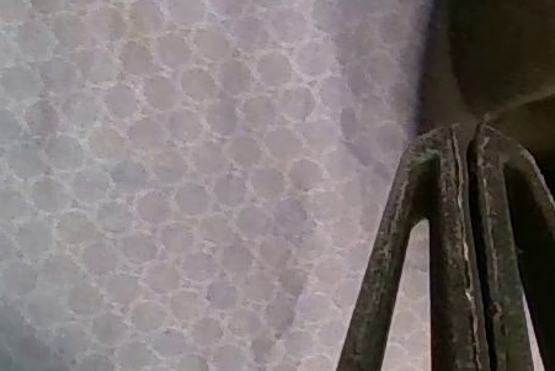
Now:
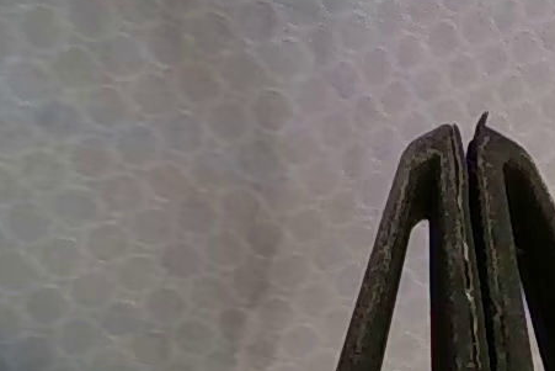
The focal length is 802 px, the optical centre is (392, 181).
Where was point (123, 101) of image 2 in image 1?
[183, 163]
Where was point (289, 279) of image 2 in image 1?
[310, 315]
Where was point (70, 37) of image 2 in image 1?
[144, 109]
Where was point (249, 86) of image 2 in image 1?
[286, 154]
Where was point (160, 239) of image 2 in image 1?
[205, 278]
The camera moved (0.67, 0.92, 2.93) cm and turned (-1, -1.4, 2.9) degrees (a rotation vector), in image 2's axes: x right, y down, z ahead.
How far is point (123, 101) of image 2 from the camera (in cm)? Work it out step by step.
In image 1: (183, 163)
Lens distortion: small
Corrected for the turn = (183, 163) rotated by (1, 1.4, -2.9) degrees = (203, 159)
Parallax in x = 203 - 123 = 80 px
Pixels from centre = 203 - 392 = -189 px
Depth = (focal length · move right - pixels from centre · move ahead) / parallax = (802 · 0.67 - (-189) · 2.93) / 80 = (537.34 - (-553.77)) / 80 = 1091.11 / 80 = 13.6 cm
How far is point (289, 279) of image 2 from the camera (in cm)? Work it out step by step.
In image 1: (310, 315)
Lens distortion: small
Corrected for the turn = (310, 315) rotated by (1, 1.4, -2.9) degrees = (336, 304)
Parallax in x = 336 - 289 = 47 px
Pixels from centre = 336 - 392 = -56 px
Depth = (focal length · move right - pixels from centre · move ahead) / parallax = (802 · 0.67 - (-56) · 2.93) / 47 = (537.34 - (-164.08)) / 47 = 701.42 / 47 = 14.9 cm
